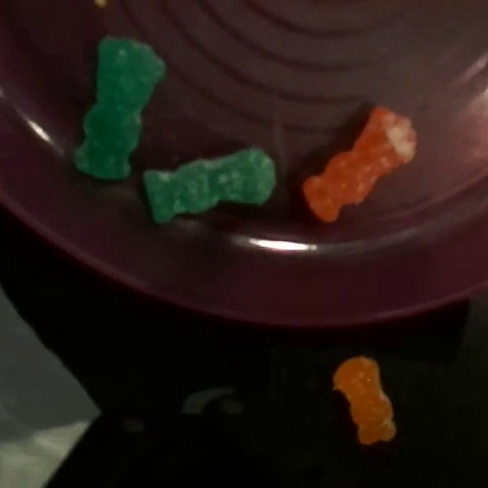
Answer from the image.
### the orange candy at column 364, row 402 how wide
1.2 cm

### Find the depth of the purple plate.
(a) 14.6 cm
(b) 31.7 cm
a

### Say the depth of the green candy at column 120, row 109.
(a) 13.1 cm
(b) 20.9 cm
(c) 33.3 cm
a

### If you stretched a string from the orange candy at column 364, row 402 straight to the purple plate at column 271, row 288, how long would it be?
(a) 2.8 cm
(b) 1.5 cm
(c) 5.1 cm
c

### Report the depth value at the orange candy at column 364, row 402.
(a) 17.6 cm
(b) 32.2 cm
a

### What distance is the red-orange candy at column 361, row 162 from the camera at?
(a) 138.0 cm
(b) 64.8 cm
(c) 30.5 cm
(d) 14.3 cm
d

